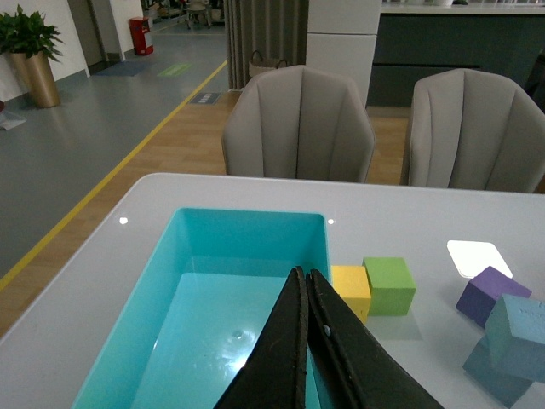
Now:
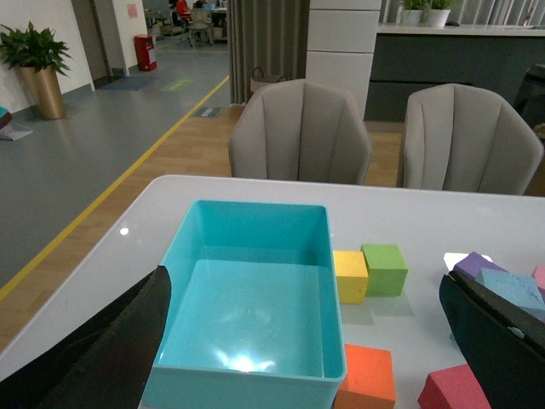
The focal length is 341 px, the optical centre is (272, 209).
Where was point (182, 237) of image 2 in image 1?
[162, 252]
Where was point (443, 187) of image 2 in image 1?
[450, 181]
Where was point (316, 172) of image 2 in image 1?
[315, 167]
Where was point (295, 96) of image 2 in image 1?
[293, 85]
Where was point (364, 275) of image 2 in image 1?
[367, 296]
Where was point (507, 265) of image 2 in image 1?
[526, 276]
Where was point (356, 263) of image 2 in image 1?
[357, 281]
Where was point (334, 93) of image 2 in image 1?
[334, 81]
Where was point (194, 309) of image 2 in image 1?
[177, 333]
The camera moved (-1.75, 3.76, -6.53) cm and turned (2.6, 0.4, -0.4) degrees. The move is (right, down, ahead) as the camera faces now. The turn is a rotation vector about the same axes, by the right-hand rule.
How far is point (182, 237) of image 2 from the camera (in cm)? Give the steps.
Same point in image 1: (162, 252)
Lens distortion: small
Without the rotation = (162, 252) rotated by (-2.6, -0.4, 0.4) degrees = (158, 267)
Disparity in y = 267 - 237 = 30 px
Pixels from centre = 267 - 209 = 58 px
Depth = (focal length * move down - pixels from centre * move ahead) / disparity = (341 * 3.76 - 58 * (-6.53)) / 30 = (1282.16 - (-378.74)) / 30 = 1660.9 / 30 = 55.4 cm
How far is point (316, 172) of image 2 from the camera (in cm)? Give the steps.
Same point in image 1: (315, 167)
Lens distortion: small
Without the rotation = (315, 167) rotated by (-2.6, -0.4, 0.4) degrees = (313, 183)
Disparity in y = 183 - 172 = 11 px
Pixels from centre = 183 - 209 = -26 px
Depth = (focal length * move down - pixels from centre * move ahead) / disparity = (341 * 3.76 - (-26) * (-6.53)) / 11 = (1282.16 - 169.78) / 11 = 1112.38 / 11 = 101.1 cm
